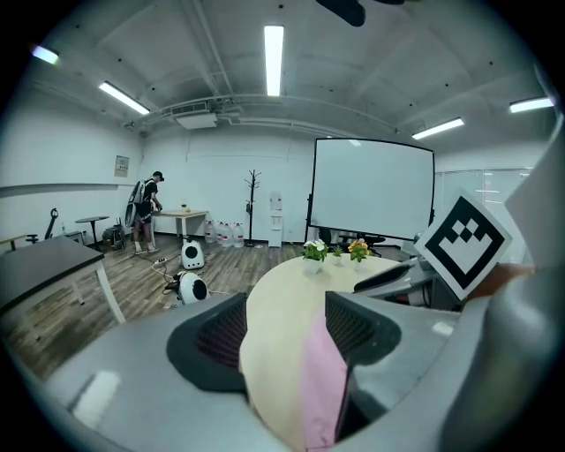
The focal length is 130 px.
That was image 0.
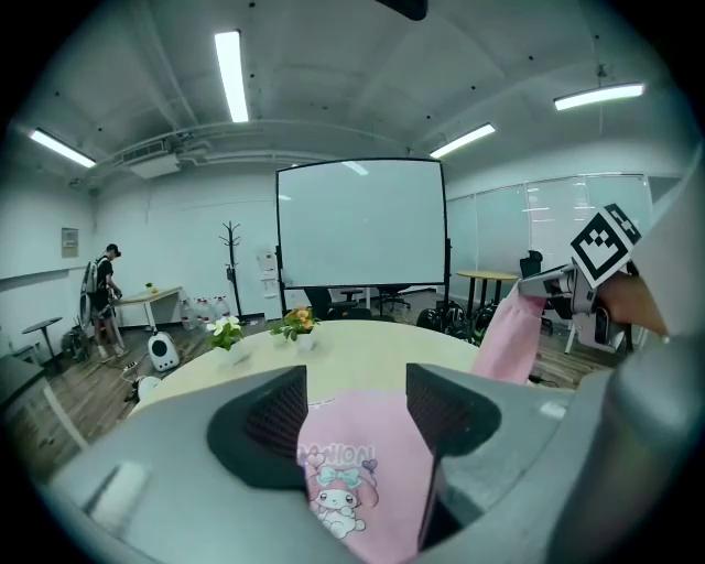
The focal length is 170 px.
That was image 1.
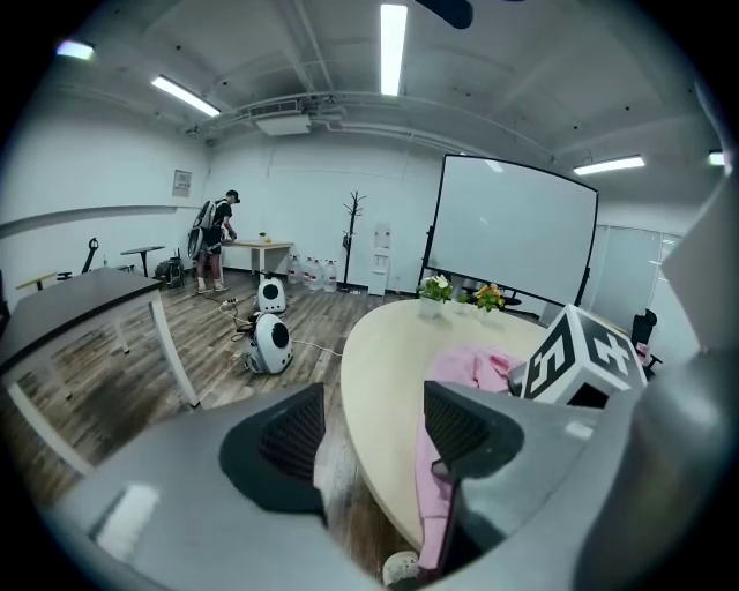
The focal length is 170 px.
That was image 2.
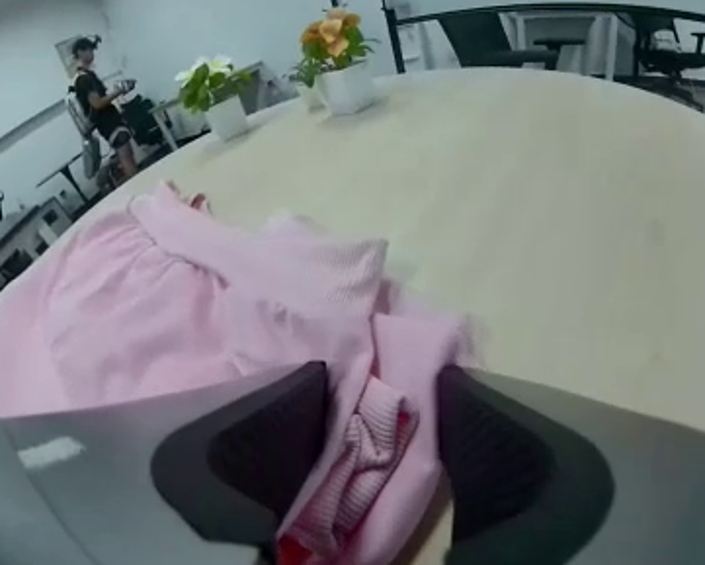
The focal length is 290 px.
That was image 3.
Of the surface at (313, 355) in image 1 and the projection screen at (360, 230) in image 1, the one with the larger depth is the projection screen at (360, 230) in image 1.
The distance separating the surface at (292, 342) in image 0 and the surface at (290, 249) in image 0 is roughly 9.1 ft.
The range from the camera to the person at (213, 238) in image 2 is 6.2 ft.
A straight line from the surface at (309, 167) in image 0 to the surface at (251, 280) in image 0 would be 9.0 ft long.
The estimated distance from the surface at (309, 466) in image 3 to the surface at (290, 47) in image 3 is 11.4 ft.
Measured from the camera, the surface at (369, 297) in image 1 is 10.3 ft away.
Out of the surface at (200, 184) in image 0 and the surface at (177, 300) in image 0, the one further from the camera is the surface at (200, 184) in image 0.
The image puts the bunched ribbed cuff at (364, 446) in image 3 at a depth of 0.3 ft.
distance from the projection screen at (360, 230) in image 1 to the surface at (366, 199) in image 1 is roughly 0.7 ft
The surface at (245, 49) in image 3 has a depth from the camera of 8.6 ft.
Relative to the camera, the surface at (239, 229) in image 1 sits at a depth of 8.0 ft.
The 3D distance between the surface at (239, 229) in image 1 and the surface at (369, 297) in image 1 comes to 8.7 ft.
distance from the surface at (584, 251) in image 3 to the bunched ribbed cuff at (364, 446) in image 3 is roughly 0.5 ft
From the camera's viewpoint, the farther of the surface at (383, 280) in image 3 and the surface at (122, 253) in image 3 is the surface at (122, 253) in image 3.
